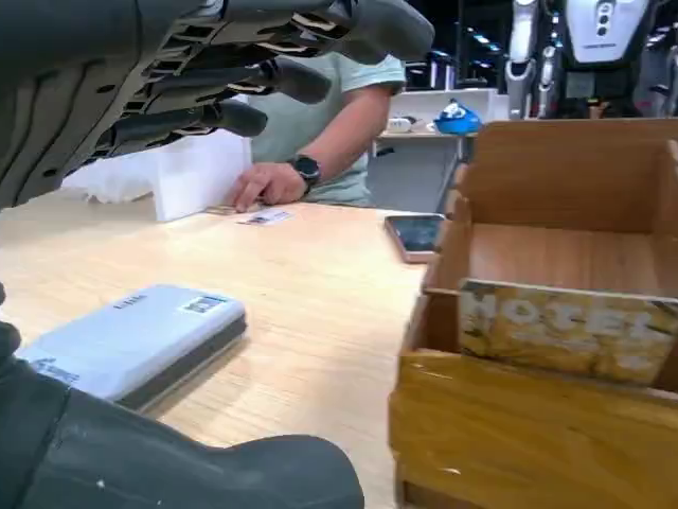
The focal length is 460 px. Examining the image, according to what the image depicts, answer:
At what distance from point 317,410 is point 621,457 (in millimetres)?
142

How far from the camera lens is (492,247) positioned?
0.28 metres

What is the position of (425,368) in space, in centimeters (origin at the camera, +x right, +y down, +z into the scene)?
(3.0, 4.0, 16.2)

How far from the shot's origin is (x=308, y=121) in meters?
0.91

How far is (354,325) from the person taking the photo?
1.107 ft

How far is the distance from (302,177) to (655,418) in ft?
2.29

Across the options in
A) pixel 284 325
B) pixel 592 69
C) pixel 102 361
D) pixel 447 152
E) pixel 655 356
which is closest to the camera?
pixel 655 356

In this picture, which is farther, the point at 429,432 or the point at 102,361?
the point at 102,361

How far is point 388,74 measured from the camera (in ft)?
2.83

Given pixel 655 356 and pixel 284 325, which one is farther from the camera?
pixel 284 325

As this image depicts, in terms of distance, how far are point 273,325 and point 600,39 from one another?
210.5cm

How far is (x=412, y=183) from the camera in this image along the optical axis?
3.13 metres

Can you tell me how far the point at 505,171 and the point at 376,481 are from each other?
18.9cm

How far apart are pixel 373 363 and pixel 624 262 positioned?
14.9cm

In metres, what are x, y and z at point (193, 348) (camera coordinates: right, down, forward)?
(-0.086, 0.055, 0.267)

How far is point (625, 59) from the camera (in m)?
1.89

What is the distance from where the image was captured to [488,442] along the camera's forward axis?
0.525ft

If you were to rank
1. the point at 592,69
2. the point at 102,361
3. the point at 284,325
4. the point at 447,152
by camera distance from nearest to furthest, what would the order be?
the point at 102,361
the point at 284,325
the point at 592,69
the point at 447,152

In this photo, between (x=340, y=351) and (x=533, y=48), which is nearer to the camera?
(x=340, y=351)

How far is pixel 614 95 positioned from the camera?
6.516 feet

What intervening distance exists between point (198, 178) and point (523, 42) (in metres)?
1.92

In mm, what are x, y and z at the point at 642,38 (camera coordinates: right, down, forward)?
(1193, -849, 1866)

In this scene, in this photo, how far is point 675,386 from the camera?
165 millimetres
